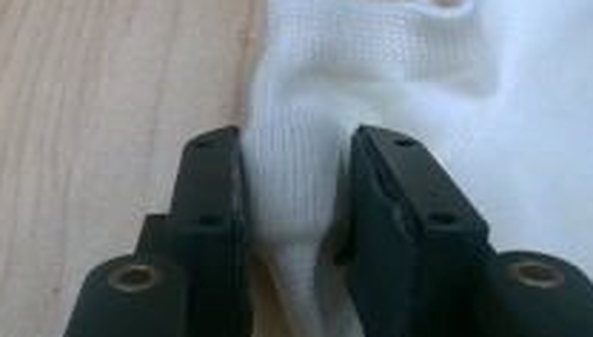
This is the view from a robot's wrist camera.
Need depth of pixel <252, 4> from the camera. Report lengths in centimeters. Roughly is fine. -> 13 cm
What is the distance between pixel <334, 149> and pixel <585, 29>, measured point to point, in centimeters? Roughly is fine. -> 5 cm
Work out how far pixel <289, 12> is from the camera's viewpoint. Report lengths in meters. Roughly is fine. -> 0.10 m
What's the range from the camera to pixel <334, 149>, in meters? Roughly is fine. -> 0.10 m
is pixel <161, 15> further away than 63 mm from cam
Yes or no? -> Yes
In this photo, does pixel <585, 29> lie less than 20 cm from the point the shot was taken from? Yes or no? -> Yes
